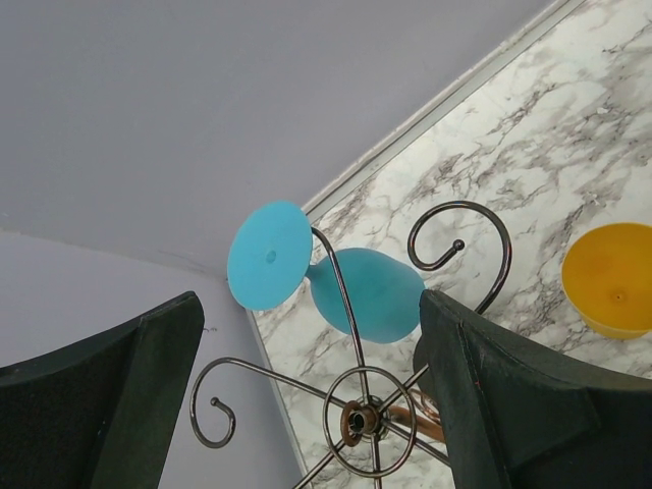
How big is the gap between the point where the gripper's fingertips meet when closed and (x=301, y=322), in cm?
51.4

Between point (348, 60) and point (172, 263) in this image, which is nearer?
point (348, 60)

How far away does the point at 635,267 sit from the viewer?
13.63 inches

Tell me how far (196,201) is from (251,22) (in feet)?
0.897

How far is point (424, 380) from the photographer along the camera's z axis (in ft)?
1.633

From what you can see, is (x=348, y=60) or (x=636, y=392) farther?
(x=348, y=60)

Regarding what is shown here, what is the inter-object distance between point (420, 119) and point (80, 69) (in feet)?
1.489

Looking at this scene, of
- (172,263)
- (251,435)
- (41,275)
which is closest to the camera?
(41,275)

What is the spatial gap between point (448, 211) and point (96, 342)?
20.53 inches

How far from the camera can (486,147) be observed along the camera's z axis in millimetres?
552

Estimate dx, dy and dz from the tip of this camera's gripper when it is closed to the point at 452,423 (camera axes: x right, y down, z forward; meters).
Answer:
(0.042, 0.031, -0.036)

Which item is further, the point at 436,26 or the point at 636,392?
the point at 436,26

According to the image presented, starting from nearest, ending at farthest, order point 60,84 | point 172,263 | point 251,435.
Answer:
1. point 60,84
2. point 251,435
3. point 172,263

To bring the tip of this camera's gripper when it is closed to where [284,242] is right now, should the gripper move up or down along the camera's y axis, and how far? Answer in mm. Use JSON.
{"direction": "up", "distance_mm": 23}

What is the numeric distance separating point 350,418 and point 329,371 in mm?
411

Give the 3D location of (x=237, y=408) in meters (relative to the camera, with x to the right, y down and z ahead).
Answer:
(-0.141, 0.243, 0.610)

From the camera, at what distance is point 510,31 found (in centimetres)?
57.3

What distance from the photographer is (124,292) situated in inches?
22.89

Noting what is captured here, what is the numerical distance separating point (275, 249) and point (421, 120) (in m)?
0.452

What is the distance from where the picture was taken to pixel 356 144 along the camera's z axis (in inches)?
25.33

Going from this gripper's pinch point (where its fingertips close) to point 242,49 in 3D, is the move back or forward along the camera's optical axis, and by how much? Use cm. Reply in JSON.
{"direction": "forward", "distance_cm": 30.2}

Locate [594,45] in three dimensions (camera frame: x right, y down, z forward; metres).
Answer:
(0.340, -0.263, 0.507)

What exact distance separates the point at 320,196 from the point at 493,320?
349 millimetres

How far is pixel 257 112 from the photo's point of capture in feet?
1.723

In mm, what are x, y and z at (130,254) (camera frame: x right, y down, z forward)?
(-316, 7, 630)

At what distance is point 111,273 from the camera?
1.919 feet

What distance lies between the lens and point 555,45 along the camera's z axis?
1.752ft
